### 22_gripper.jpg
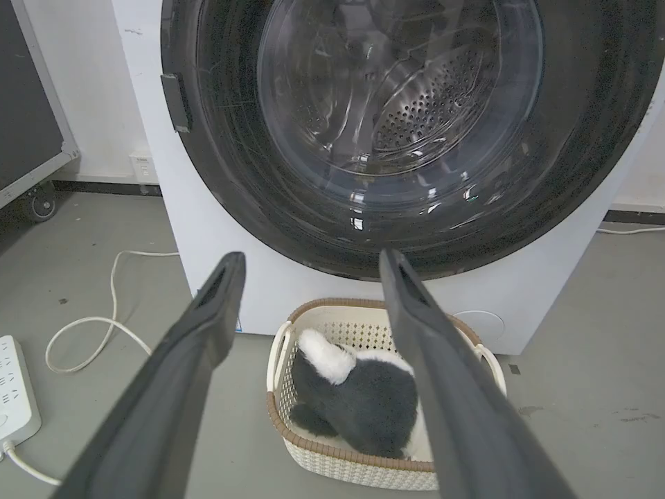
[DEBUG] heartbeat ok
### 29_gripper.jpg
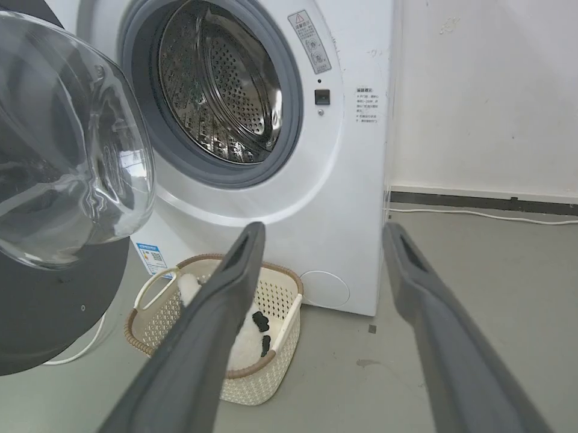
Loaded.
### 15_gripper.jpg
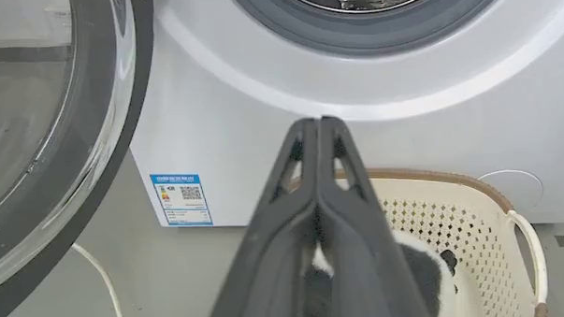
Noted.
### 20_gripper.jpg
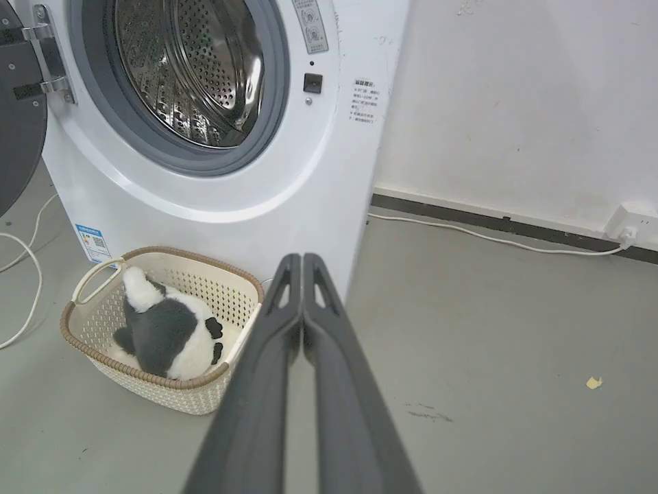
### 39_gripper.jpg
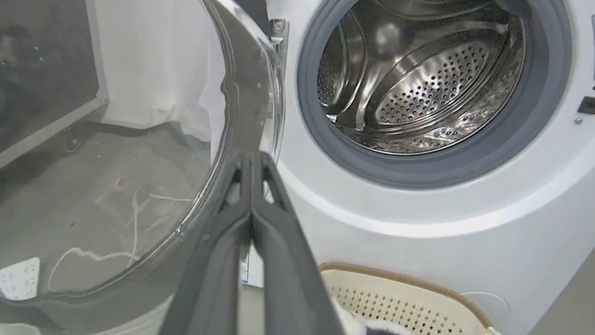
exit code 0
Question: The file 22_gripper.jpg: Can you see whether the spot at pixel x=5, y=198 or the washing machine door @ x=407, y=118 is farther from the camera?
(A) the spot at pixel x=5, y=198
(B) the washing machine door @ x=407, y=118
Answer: (A)

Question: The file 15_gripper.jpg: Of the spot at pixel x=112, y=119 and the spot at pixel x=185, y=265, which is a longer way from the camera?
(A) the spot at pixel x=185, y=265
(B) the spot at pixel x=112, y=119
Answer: (A)

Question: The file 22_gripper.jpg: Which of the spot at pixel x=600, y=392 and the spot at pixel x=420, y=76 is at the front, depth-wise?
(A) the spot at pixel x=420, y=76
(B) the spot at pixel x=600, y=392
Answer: (A)

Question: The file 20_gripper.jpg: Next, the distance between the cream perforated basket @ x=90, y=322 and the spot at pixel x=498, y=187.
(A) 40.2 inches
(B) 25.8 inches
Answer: (A)

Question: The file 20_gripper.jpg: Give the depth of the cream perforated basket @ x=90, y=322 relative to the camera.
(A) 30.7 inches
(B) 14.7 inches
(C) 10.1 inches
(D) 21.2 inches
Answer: (D)

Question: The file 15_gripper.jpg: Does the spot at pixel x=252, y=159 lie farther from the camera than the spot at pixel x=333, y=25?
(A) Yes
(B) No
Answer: (A)

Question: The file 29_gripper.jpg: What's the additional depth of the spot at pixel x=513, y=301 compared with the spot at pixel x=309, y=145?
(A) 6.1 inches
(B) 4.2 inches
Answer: (A)

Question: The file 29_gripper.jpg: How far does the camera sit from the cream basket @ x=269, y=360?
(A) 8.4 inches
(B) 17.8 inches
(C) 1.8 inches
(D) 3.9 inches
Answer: (B)

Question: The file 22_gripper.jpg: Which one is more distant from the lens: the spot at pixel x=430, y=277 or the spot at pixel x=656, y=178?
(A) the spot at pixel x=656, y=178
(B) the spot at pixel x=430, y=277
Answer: (A)

